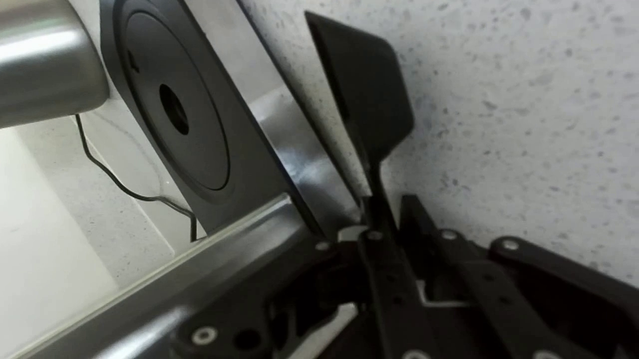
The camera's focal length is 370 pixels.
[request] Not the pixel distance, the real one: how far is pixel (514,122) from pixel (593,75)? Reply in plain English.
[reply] roughly 2.6 centimeters
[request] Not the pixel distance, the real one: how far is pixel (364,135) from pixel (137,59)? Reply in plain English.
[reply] roughly 19.2 centimeters
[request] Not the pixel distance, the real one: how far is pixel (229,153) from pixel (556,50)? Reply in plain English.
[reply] roughly 16.4 centimeters
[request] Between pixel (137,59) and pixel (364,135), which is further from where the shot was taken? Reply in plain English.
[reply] Pixel (137,59), I'd say.
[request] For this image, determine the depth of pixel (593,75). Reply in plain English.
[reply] Estimated at 10.1 centimeters.
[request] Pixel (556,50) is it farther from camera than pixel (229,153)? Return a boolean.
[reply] false
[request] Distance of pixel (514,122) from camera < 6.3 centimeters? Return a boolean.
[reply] false
